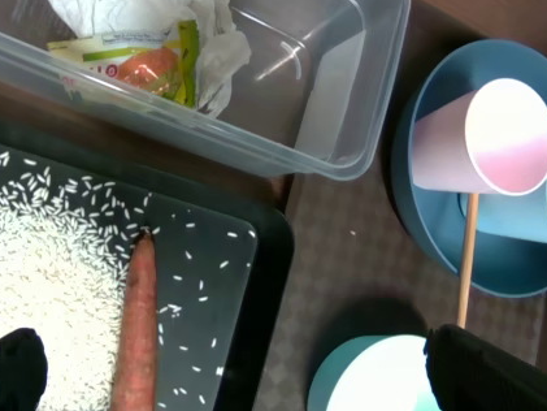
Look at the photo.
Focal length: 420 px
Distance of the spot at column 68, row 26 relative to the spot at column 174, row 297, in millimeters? 192 millimeters
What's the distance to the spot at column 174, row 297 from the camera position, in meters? 0.281 meters
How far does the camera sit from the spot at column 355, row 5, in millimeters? 278 millimeters
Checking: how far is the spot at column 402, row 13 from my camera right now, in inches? 9.9 inches
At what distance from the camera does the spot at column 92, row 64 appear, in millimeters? 226 millimeters
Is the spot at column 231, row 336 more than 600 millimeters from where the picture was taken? no
